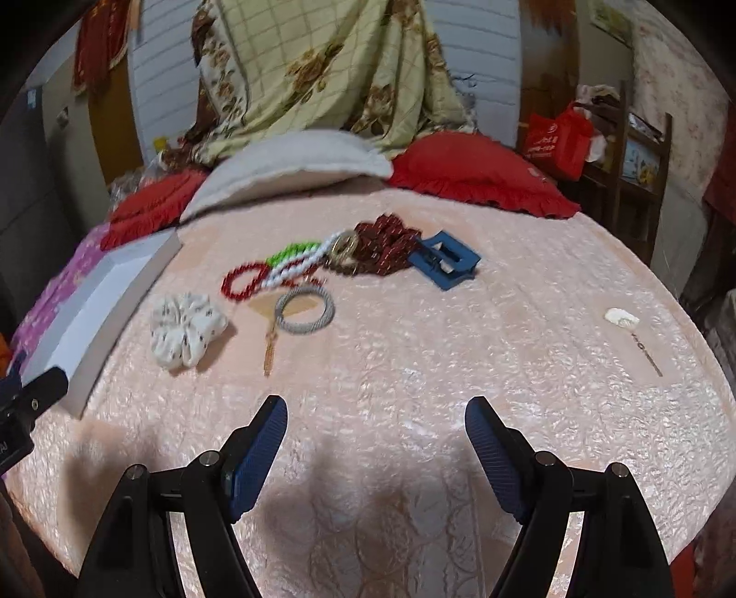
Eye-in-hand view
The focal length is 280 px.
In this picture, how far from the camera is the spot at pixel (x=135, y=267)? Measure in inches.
Its depth is about 14.2 inches.

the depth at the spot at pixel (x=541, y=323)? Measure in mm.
It's about 237 millimetres away.

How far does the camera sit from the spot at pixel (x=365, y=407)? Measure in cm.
I'd say 19.0 centimetres.

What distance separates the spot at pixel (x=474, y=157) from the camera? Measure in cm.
Close to 44.7 centimetres.

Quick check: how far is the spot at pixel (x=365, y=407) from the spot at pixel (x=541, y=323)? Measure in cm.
My estimate is 18.3 centimetres.

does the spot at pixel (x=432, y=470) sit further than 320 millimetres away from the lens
no

